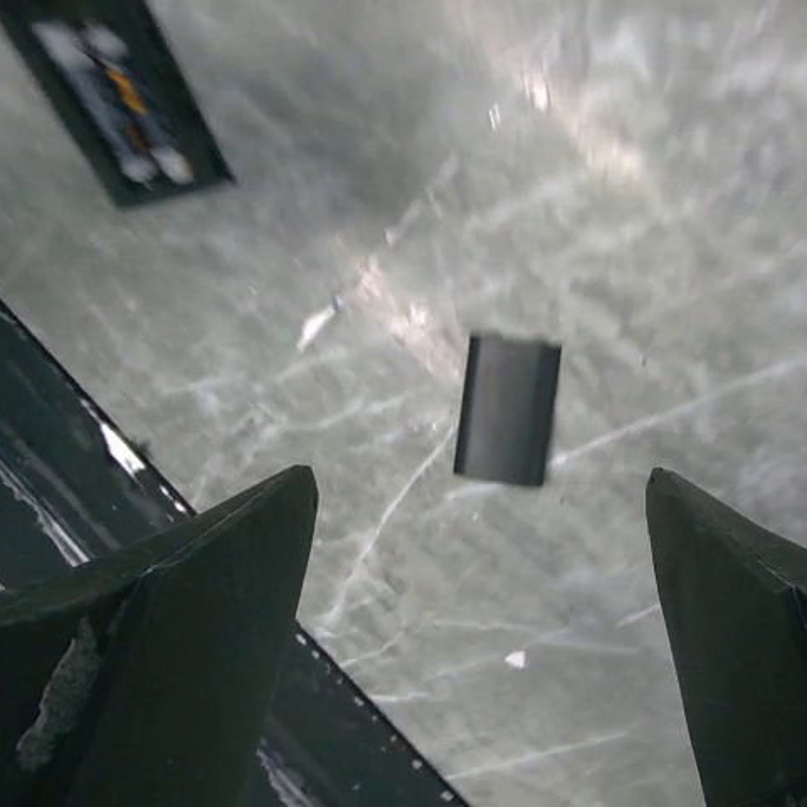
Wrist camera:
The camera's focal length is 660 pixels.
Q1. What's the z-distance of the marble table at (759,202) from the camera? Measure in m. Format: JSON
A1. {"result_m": 0.255}

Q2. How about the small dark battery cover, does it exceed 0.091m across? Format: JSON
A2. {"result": false}

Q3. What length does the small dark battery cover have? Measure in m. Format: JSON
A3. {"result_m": 0.062}

